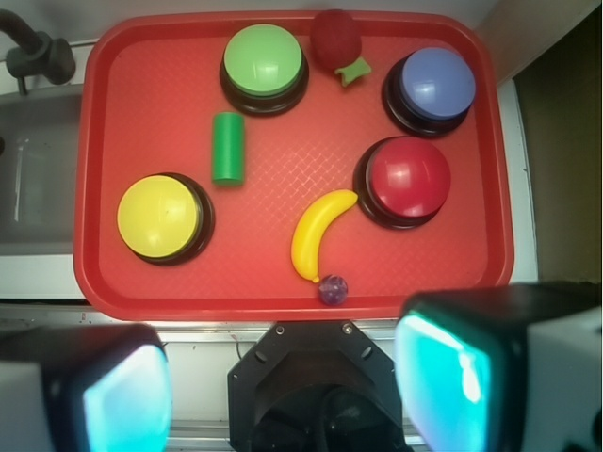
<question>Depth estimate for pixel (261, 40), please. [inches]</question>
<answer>11.1 inches.</answer>
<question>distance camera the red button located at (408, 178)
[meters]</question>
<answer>0.264 meters.</answer>
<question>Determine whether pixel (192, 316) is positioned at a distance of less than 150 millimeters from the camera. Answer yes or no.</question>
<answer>No.</answer>
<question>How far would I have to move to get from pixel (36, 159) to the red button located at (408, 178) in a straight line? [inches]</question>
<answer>14.3 inches.</answer>
